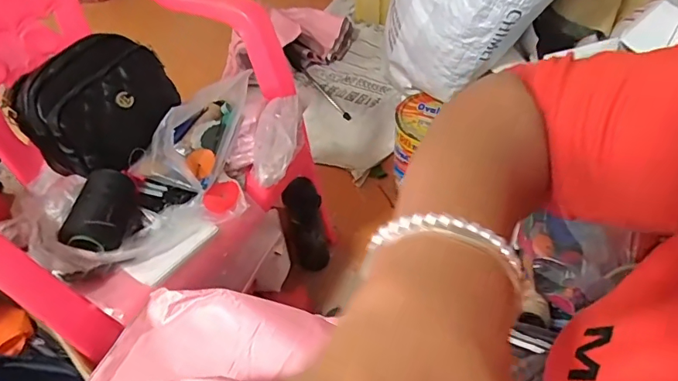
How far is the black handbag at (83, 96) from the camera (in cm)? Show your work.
Opposite edges: (31, 142), (160, 59)
Actual size ≈ 21.5 cm
Size in pixels = √((160 - 31)² + (142 - 59)²) = 153 px
Focal length ≈ 470 px
Depth = focal length × actual size / size in pixels = 470 × 21.5 / 153 = 66.0 cm
